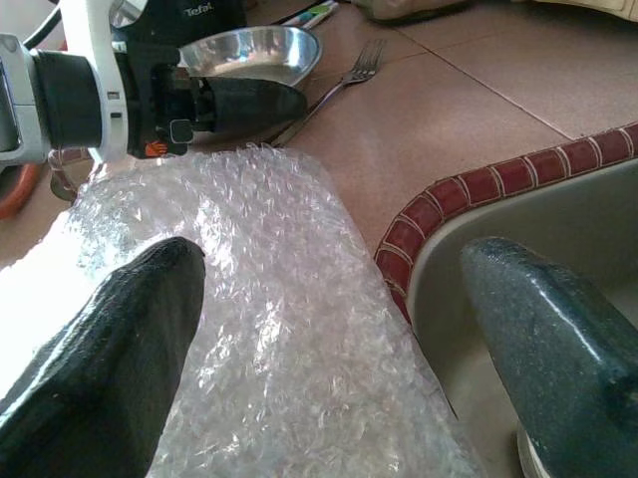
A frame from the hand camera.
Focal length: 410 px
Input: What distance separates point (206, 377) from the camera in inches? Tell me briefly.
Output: About 4.7 inches.
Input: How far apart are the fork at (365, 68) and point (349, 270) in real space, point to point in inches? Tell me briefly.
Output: Roughly 11.2 inches in a straight line.
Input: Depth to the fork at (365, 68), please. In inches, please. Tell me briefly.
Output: Approximately 14.6 inches.
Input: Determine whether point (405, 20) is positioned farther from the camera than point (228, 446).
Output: Yes.
